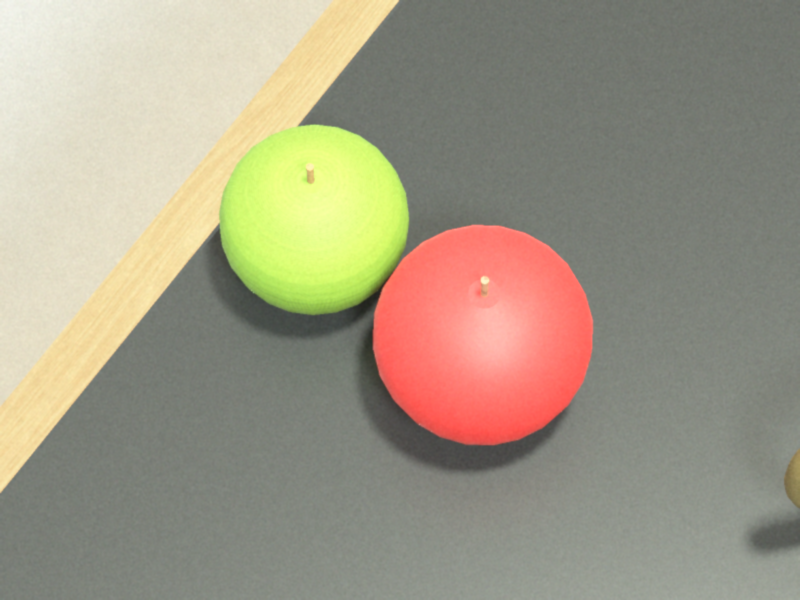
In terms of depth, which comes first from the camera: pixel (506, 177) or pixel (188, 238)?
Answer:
pixel (506, 177)
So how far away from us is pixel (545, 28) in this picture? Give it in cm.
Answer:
109.3 centimetres
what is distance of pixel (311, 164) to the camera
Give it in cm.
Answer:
99.7 centimetres
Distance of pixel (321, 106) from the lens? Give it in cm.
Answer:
108.1 centimetres
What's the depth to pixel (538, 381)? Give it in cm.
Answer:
98.4 centimetres
